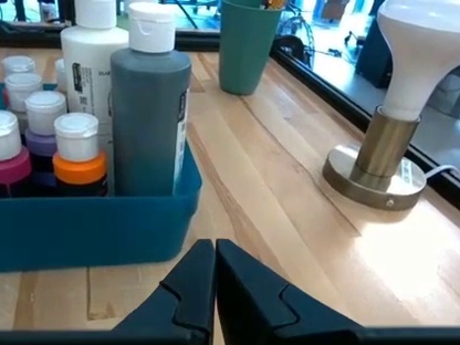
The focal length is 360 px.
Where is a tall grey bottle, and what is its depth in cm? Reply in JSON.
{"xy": [150, 70], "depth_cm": 20.3}
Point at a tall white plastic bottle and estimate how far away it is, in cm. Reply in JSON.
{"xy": [92, 39], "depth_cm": 23.3}
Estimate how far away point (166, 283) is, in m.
0.08
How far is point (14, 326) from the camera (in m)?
0.22
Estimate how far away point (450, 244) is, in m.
0.32
